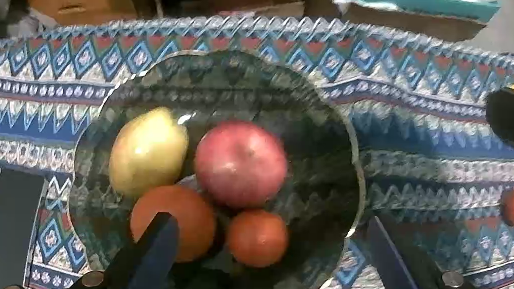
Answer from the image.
If you rotated this photo by 180 degrees, would the small orange at [193, 213] be the higher of the two, compared with the red apple at [241, 161]? Return JSON.
Answer: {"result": "yes"}
Sliding a ruler held flat across the picture from its bottom edge upward, which of the yellow apple at [148, 152] or the small orange at [193, 213] does the ruler reach first? Return JSON.
Answer: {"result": "the small orange"}
Pushing the red apple at [241, 161] in a straight line until it touches the yellow apple at [148, 152]: which way does the red apple at [241, 161] travel in the camera's view, left or right? Return JSON.
Answer: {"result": "left"}
Turning the picture a quarter turn counterclockwise, is the yellow apple at [148, 152] then below or above the red apple at [241, 161]? Return JSON.
Answer: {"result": "below"}
